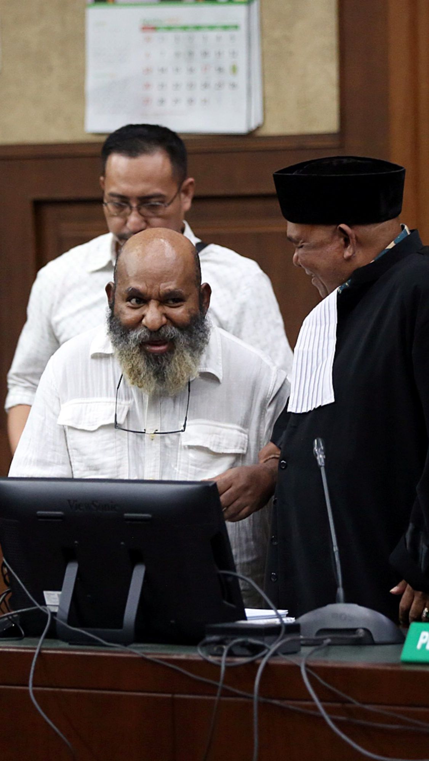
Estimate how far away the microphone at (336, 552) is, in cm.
745.2
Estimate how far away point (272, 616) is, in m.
7.469
